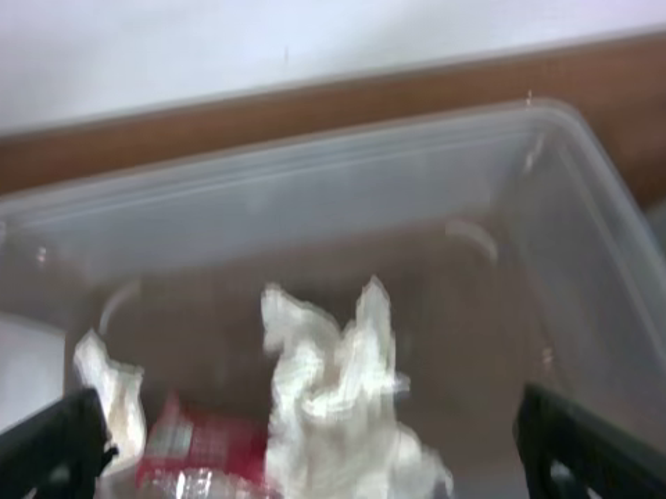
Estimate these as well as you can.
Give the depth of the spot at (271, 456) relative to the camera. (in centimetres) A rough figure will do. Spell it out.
twenty-two centimetres
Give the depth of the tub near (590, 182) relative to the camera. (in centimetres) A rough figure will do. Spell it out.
twenty-three centimetres
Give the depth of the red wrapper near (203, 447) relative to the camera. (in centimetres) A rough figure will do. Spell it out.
twenty-three centimetres
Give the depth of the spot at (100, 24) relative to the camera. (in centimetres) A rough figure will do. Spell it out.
twenty-eight centimetres
